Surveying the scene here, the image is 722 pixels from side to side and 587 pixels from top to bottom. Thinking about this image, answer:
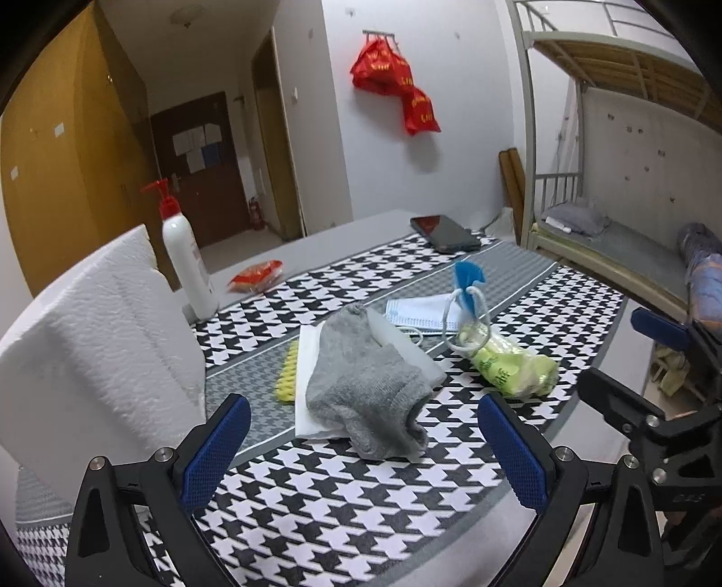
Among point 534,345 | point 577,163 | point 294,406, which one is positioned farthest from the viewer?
point 577,163

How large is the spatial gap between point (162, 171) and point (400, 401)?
3904 millimetres

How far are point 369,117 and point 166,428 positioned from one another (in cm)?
147.6

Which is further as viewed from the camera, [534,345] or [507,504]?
[534,345]

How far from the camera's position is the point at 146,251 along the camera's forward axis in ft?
0.599

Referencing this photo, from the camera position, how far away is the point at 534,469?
0.061 metres

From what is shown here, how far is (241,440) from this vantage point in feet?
0.310

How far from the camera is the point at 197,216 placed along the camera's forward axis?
9.883ft

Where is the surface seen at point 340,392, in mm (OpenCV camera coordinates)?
(-14, 48, 168)

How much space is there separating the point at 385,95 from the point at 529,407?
4.934 ft

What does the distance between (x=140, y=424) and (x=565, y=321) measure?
373mm

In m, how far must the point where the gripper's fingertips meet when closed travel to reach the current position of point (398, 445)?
0.062

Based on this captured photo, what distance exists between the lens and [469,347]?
0.202 meters

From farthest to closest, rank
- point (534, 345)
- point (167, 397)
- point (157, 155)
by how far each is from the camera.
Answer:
point (157, 155), point (534, 345), point (167, 397)

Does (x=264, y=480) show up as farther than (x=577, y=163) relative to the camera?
No

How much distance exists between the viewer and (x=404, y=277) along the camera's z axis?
359 millimetres

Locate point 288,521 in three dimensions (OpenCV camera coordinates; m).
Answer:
(-0.047, 0.130, 0.136)

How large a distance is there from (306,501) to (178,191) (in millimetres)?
3851

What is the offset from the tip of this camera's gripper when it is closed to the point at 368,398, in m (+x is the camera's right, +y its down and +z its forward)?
(0.004, 0.013, 0.023)

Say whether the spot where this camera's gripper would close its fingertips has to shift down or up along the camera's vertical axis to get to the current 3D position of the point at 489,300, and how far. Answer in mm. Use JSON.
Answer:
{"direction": "up", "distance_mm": 51}

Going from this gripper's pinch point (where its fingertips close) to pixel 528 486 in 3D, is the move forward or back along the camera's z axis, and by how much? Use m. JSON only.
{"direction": "back", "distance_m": 0.069}

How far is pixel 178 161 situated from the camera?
2.534m

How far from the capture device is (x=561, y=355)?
8.36 inches

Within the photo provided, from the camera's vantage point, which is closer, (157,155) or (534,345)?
(534,345)

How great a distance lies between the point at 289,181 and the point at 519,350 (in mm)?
2767

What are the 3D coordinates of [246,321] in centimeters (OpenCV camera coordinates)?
(-14.4, 0.9, 32.3)

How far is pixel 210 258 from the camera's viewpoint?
9.288 feet
